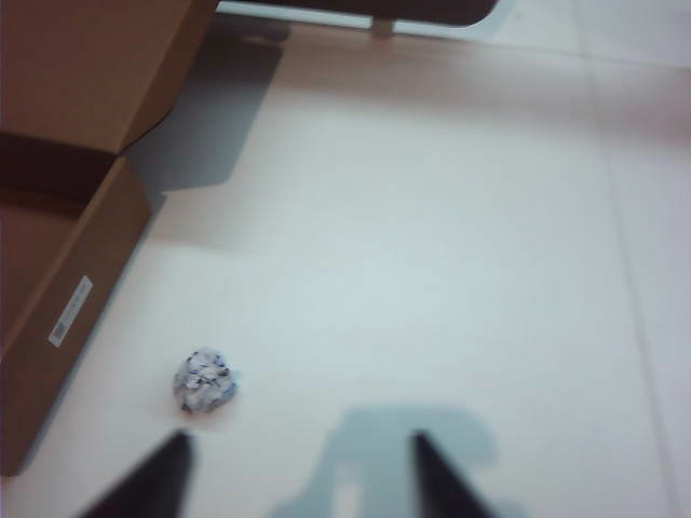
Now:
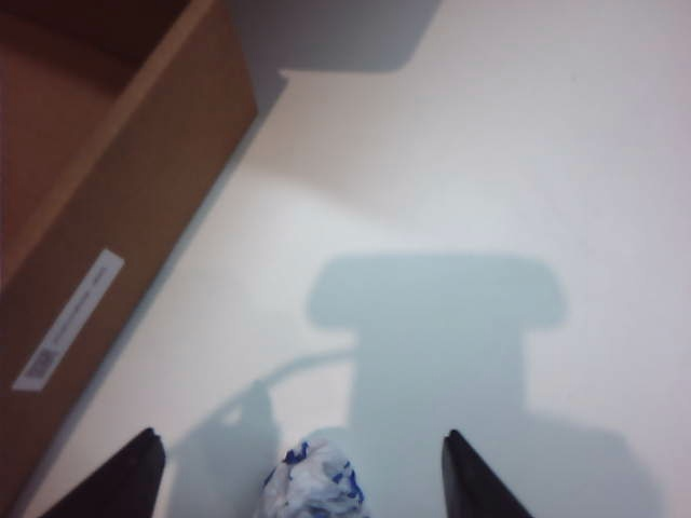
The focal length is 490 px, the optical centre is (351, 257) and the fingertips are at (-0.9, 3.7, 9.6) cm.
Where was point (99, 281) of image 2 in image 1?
[83, 291]
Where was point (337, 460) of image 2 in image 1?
[212, 353]
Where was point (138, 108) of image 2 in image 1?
[88, 222]
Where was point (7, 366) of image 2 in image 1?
[43, 330]
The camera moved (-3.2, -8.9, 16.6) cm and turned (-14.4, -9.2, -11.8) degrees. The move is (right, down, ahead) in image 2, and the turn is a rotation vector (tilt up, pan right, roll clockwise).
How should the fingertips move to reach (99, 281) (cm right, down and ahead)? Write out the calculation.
Match in image 1: (83, 291)
Lens distortion: small
Corrected for the turn = (83, 291) rotated by (14.4, 9.2, 11.8) degrees = (183, 124)
Disparity in y = 124 - 281 = -157 px
Pixels from centre = 124 - 257 = -133 px
Depth = (focal length * move down - pixels from centre * move ahead) / disparity = (490 * (-8.9) - (-133) * 16.6) / (-157) = (-4361 - (-2207.8)) / (-157) = -2153.2 / (-157) = 13.7 cm
Right of the camera = (x - centre x) * depth / focal length = (99 - 351) * 13.7 / 490 = -7.0 cm
Down from the camera = (y - centre y) * depth / focal length = (281 - 257) * 13.7 / 490 = 0.7 cm
Offset = (right, down, depth) - fingertips = (-7.0, 0.7, 13.7) - (-0.9, 3.7, 9.6) = (-6.1, -3.0, 4.1) cm
Between the fingers? no
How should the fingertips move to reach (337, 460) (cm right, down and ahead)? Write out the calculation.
Match in image 1: (212, 353)
Lens distortion: small
Corrected for the turn = (212, 353) rotated by (14.4, 9.2, 11.8) degrees = (291, 207)
Disparity in y = 207 - 460 = -253 px
Pixels from centre = 207 - 257 = -50 px
Depth = (focal length * move down - pixels from centre * move ahead) / disparity = (490 * (-8.9) - (-50) * 16.6) / (-253) = (-4361 - (-830)) / (-253) = -3531 / (-253) = 14.0 cm
Right of the camera = (x - centre x) * depth / focal length = (337 - 351) * 14.0 / 490 = -0.4 cm
Down from the camera = (y - centre y) * depth / focal length = (460 - 257) * 14.0 / 490 = 5.8 cm
Offset = (right, down, depth) - fingertips = (-0.4, 5.8, 14.0) - (-0.9, 3.7, 9.6) = (0.5, 2.1, 4.4) cm
Between the fingers? no
